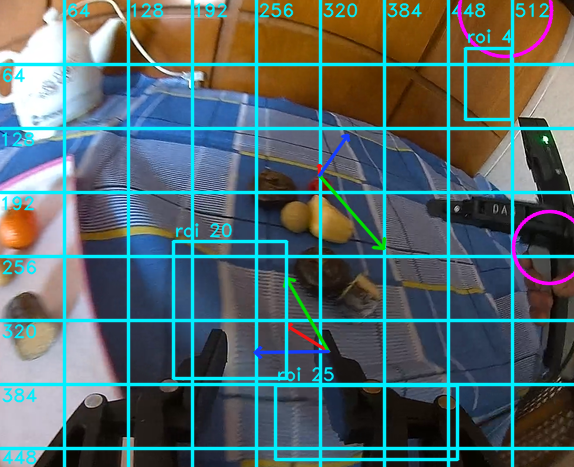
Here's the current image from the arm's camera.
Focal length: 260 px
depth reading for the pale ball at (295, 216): 234 mm.
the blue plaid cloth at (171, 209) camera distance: 203 mm.
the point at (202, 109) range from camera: 350 mm.
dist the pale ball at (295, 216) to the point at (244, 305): 98 mm.
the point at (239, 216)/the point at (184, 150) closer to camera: The point at (239, 216).
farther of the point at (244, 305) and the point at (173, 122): The point at (173, 122).
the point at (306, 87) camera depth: 468 mm.
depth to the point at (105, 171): 201 mm.
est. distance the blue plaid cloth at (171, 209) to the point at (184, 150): 105 mm.
